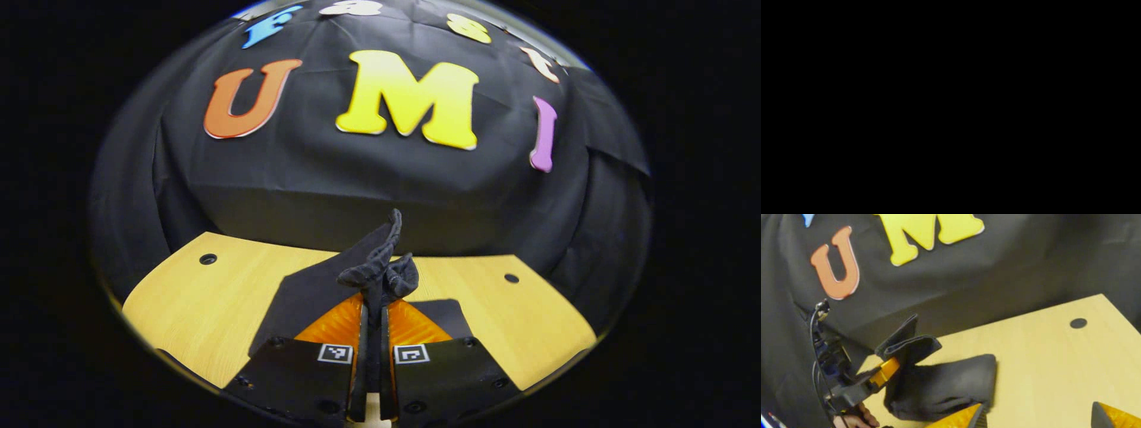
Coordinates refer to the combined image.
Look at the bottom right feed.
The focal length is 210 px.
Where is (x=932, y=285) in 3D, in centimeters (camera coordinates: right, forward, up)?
(-6.9, 70.5, 13.3)

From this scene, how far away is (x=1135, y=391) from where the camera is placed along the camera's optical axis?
252mm

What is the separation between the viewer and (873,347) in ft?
3.150

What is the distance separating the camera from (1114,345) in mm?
382

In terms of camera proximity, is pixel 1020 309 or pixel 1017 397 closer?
pixel 1017 397

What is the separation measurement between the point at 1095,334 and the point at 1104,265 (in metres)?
0.303

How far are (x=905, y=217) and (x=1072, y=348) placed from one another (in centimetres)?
68.5

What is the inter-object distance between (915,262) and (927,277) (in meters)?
0.072

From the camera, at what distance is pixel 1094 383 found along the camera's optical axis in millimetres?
333

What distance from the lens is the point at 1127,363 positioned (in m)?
0.316

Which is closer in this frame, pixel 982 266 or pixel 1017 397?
pixel 1017 397

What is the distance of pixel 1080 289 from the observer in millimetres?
616

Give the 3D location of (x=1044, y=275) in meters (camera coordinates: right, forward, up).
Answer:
(0.293, 0.610, 0.173)

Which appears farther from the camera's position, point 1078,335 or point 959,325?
point 959,325

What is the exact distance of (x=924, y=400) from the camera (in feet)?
1.704

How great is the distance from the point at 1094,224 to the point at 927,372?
727 millimetres

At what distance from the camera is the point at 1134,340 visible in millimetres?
351
